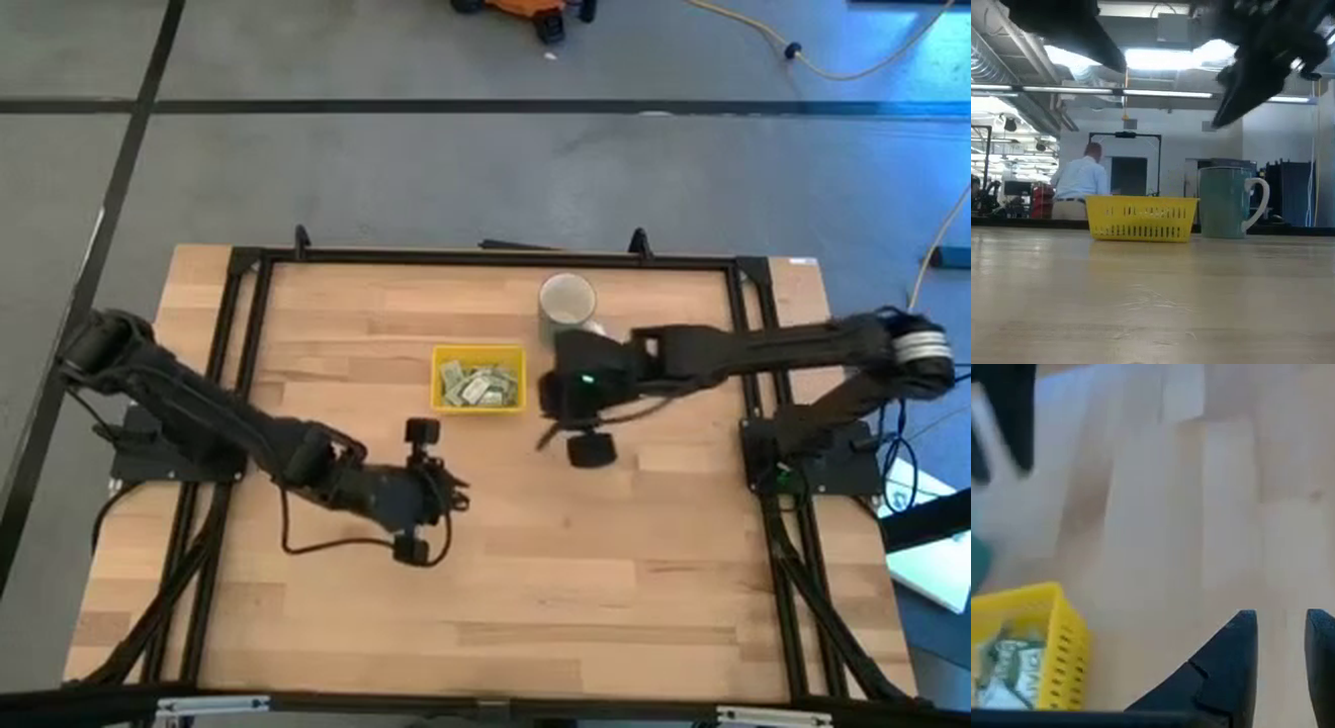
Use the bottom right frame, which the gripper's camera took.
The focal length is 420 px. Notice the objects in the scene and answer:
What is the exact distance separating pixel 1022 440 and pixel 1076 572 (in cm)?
17.4

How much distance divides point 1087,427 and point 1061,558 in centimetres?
15.9

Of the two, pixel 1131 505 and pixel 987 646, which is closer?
pixel 987 646

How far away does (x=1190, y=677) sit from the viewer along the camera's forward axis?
0.227 feet

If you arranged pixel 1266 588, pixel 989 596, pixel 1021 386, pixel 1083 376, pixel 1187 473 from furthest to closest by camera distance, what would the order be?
pixel 1083 376, pixel 1187 473, pixel 989 596, pixel 1266 588, pixel 1021 386

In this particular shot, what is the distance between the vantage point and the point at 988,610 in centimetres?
31.6

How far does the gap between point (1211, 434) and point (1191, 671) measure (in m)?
0.33

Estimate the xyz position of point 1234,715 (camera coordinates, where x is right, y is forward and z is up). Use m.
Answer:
(0.013, 0.064, -0.027)

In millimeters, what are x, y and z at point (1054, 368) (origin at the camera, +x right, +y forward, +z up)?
(-119, 553, 221)

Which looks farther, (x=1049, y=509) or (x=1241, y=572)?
(x=1049, y=509)

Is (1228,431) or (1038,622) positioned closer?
(1038,622)

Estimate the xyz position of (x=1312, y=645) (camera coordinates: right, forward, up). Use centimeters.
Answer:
(3.5, 8.6, -2.2)

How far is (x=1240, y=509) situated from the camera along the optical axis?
1.049 ft

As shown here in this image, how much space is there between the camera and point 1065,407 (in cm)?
50.0

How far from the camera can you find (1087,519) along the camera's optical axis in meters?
0.39

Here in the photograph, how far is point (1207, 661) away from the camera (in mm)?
75

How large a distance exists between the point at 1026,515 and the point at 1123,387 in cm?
17.4

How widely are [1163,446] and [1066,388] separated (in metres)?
0.19

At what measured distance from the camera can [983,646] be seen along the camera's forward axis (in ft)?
1.11

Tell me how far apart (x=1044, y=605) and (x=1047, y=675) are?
59 millimetres

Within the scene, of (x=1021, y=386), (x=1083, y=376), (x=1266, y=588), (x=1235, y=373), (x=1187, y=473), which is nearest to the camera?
(x=1021, y=386)

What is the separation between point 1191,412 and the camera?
15.85 inches

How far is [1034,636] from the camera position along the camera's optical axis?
322mm
